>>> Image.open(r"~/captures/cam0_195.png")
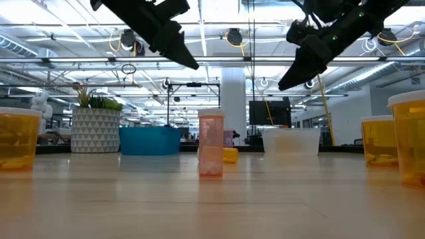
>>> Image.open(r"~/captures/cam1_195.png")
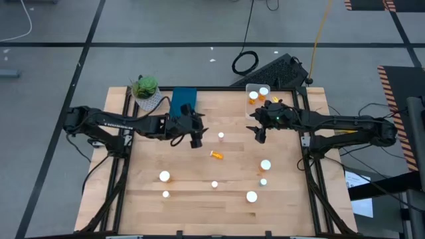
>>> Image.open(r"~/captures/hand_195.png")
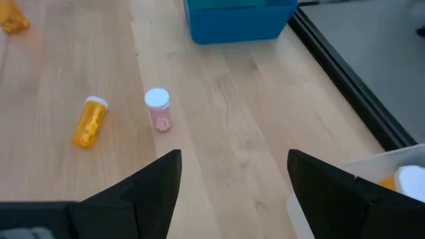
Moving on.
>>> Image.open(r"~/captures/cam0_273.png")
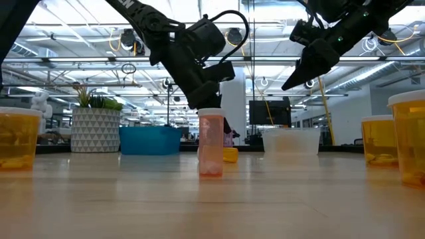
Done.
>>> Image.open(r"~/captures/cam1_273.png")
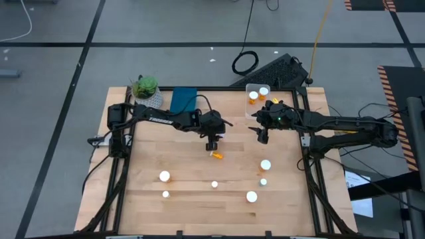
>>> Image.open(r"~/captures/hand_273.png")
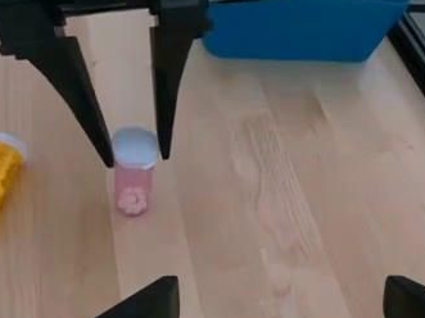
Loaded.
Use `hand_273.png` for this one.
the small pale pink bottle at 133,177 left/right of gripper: left
